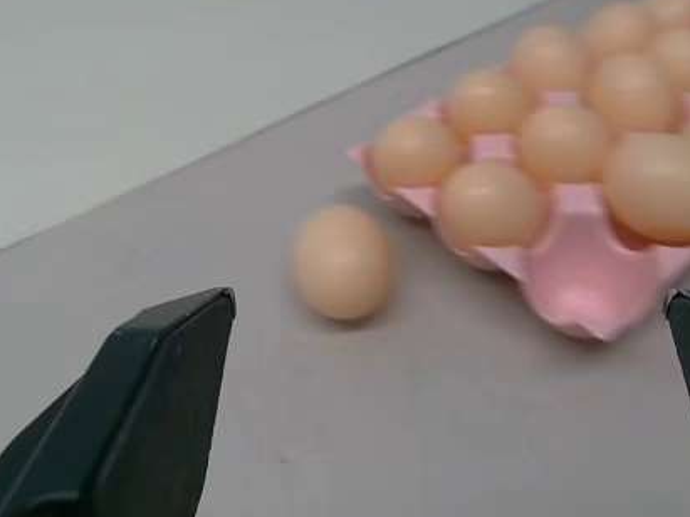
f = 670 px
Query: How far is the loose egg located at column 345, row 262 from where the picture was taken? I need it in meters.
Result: ~0.24 m.
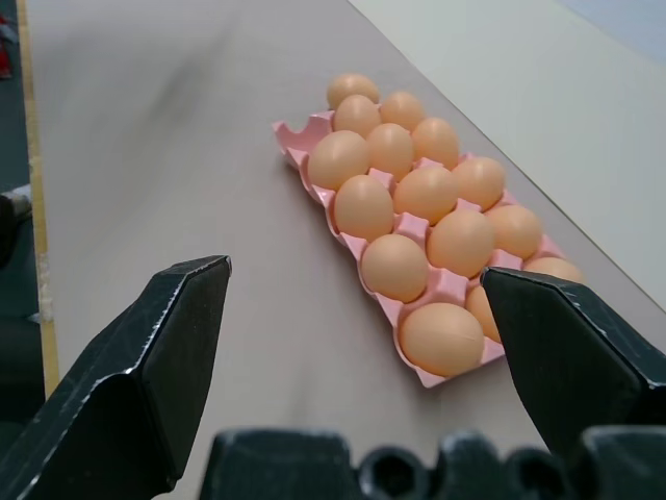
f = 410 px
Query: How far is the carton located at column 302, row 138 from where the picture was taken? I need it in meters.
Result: ~0.33 m.
